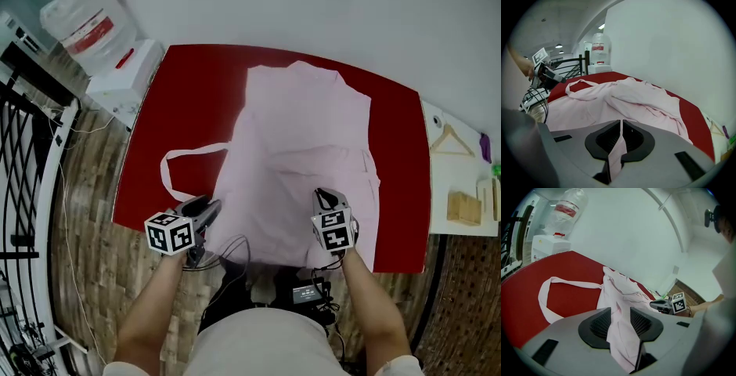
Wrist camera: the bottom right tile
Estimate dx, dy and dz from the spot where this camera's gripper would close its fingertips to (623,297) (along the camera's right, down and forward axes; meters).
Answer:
(0.010, 0.037, 0.187)

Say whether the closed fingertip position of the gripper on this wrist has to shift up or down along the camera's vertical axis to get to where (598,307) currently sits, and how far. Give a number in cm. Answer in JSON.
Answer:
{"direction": "down", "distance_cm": 3.4}

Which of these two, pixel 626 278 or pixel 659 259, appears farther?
pixel 659 259

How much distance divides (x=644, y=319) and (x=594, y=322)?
0.069 metres

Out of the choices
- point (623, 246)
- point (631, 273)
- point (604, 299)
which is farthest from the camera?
point (631, 273)

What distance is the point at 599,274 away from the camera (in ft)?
1.245

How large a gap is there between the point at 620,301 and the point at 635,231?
30.69 inches

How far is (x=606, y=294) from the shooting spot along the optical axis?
23.5 centimetres

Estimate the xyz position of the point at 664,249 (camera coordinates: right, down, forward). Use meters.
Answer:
(0.794, -0.564, 0.766)

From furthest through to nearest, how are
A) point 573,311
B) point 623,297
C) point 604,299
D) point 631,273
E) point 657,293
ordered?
point 657,293
point 631,273
point 623,297
point 604,299
point 573,311

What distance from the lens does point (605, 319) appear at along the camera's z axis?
3.55 inches

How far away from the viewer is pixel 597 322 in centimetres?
6.9

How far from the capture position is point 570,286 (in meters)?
0.166

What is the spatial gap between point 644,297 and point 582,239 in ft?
2.822

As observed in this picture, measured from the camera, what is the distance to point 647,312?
7.7 centimetres

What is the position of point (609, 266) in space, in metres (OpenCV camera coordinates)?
(-0.130, -0.188, 0.687)

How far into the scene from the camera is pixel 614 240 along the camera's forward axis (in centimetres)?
54.2

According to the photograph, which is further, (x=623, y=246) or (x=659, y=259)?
(x=659, y=259)

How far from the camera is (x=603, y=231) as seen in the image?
459 millimetres

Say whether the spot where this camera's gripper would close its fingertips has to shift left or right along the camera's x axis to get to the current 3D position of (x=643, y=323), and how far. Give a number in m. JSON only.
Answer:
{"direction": "right", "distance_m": 0.026}

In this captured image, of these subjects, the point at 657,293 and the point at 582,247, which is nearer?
the point at 582,247

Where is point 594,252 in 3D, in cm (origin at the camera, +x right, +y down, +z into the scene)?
(-28.7, -31.8, 55.1)

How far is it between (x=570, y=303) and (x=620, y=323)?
6.57 inches

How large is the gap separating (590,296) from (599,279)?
15.2 cm

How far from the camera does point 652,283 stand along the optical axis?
1103 millimetres

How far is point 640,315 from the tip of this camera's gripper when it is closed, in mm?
41
